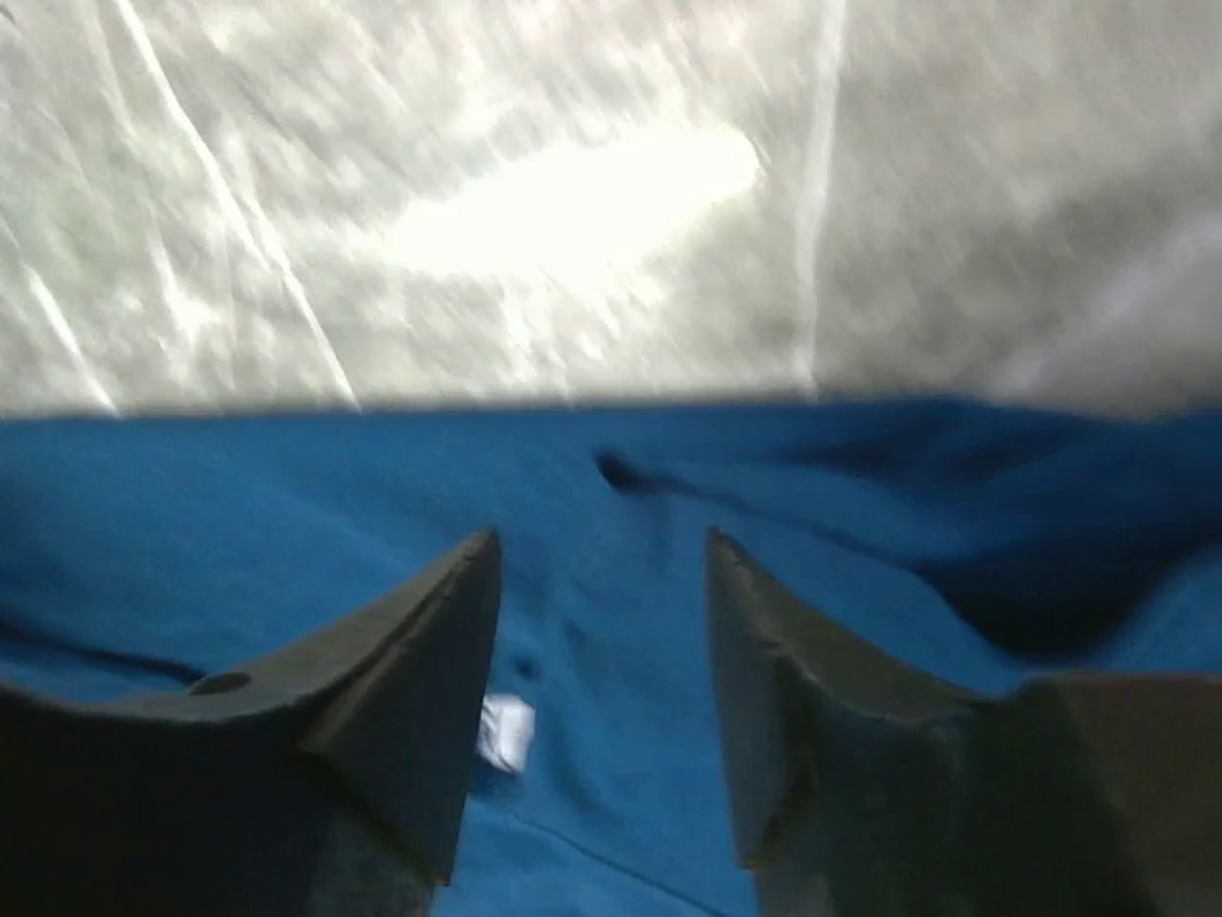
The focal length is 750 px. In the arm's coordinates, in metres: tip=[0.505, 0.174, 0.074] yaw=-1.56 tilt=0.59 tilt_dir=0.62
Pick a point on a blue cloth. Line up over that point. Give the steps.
Blue cloth: at (940, 524)
Going straight down, the gripper lands at: (681, 452)
Gap right in the image ≈ 0.064 m
Gap up in the image ≈ -0.011 m
Image right, in the arm's axes = (cos(yaw), sin(yaw)) = (cos(-1.56), sin(-1.56)) = (0.011, -1.000)
Image up, in the arm's axes = (-sin(yaw), cos(yaw)) = (1.000, 0.011)
Move = gap right × image right + gap up × image up = 0.064 × (0.011, -1.000) + (-0.011) × (1.000, 0.011) = (-0.010, -0.064) m
Goal = tip + move = (0.505, 0.174) + (-0.010, -0.064) = (0.495, 0.110) m
Length of the move = √((-0.010)² + (-0.064)²) = 0.065 m
Already lined up (within 0.02 m)? 0.065 ≥ 0.02, so no
